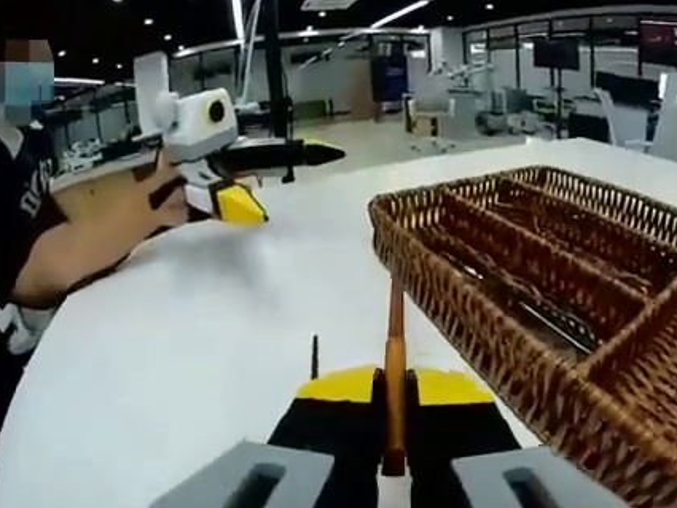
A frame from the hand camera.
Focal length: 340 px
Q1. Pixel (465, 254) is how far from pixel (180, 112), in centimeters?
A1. 31.2 centimeters

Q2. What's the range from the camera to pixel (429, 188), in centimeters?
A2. 33.7 centimeters

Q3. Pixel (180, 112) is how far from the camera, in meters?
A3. 0.292 meters

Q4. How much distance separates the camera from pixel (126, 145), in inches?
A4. 74.7 inches

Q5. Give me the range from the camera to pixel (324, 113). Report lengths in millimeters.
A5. 5351 millimeters

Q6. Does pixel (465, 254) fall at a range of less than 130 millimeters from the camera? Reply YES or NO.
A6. NO

